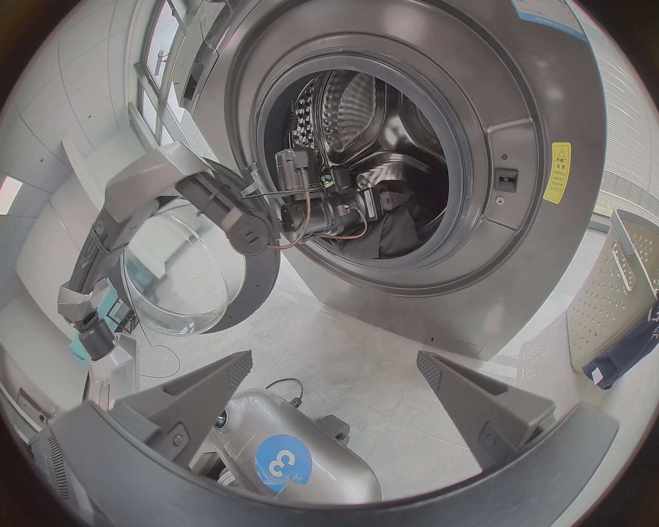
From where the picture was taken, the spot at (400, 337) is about 497 mm away.
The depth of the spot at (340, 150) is 482 mm.
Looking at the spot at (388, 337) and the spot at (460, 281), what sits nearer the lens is the spot at (460, 281).
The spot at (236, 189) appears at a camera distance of 302 mm.
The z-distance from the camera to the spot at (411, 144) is 353 mm.
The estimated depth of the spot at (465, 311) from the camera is 256 mm.
